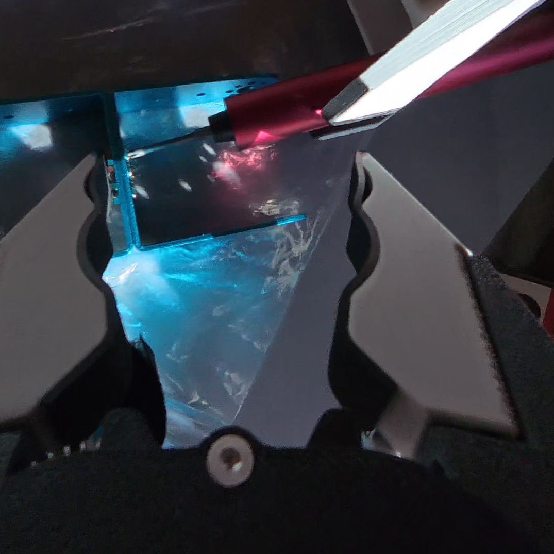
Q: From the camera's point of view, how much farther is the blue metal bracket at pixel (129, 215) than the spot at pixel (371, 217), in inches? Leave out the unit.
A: 1.2
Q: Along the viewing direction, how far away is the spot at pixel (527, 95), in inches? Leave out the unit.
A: 8.2
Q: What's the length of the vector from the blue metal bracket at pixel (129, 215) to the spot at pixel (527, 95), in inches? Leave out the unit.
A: 8.0
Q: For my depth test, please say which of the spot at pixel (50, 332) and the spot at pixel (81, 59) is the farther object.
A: spot at pixel (81, 59)
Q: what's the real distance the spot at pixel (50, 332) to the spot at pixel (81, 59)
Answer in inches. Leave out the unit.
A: 4.7
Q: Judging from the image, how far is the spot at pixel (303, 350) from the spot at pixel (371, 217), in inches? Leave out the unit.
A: 3.5
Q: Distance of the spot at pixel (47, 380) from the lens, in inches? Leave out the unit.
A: 2.6
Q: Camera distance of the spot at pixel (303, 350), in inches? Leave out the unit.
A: 7.1
